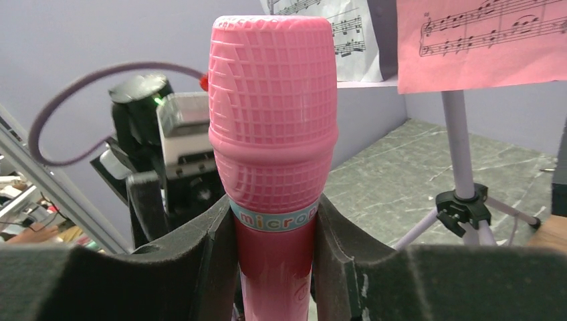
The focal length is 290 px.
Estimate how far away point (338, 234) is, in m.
0.087
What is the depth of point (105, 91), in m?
0.691
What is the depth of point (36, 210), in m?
0.816
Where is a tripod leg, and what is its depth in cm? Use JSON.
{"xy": [426, 222], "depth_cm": 38.5}
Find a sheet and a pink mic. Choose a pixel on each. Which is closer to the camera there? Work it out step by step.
Sheet: pixel (477, 43), depth ≈ 17.4 cm
Pink mic: pixel (272, 65), depth ≈ 7.8 cm
Depths: 7.8 < 17.4
Closer: pink mic
